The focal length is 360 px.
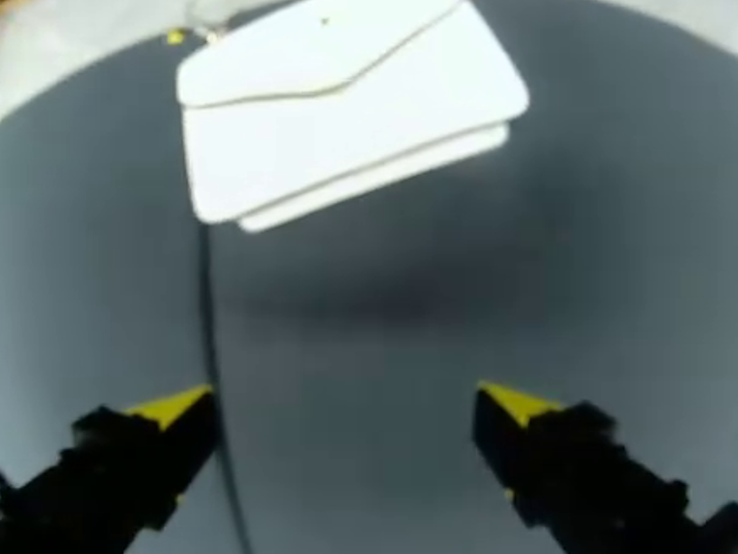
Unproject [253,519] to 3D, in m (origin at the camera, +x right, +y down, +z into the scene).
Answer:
(-0.105, 0.233, 0.274)

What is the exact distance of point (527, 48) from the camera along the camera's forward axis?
0.212 meters

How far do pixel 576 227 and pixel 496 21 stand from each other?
16.6cm

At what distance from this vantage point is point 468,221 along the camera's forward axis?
0.231 meters

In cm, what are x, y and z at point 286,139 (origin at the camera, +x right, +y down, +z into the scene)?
(-4.3, -7.3, 17.9)

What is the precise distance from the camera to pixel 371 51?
168mm

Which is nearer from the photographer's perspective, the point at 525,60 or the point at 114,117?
the point at 525,60

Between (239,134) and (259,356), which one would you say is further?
(259,356)

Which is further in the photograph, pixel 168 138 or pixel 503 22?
pixel 168 138

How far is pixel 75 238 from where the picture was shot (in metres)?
0.272

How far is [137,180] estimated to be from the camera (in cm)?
25.7

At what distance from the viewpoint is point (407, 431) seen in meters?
0.248

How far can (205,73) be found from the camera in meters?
0.184

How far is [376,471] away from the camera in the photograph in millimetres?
254

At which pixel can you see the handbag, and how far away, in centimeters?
(344, 94), 17.4 centimeters

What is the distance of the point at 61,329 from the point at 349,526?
35.7 cm

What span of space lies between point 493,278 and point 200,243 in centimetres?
21.5

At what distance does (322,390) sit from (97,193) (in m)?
0.274
